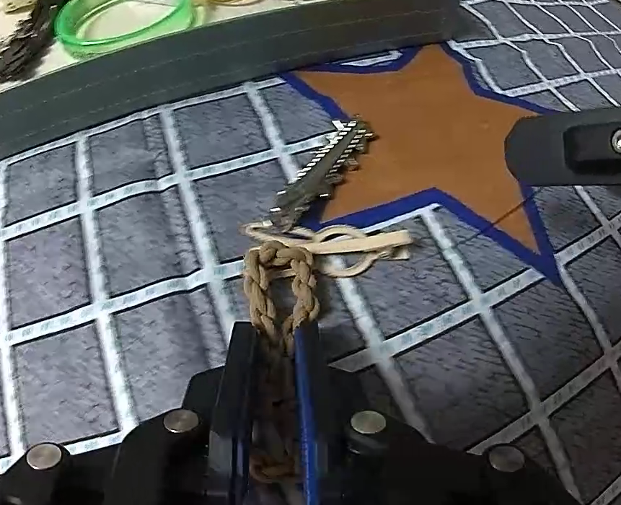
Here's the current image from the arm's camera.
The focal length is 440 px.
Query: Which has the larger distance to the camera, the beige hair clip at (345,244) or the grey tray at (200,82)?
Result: The grey tray.
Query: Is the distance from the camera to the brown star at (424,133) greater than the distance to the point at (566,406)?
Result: yes
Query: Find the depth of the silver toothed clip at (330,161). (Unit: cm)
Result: 16.2 cm, roughly.
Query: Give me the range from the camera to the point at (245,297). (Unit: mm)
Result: It's about 137 mm away.
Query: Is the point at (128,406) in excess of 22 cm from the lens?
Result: no
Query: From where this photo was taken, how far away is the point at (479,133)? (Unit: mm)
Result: The camera is 182 mm from the point at (479,133).
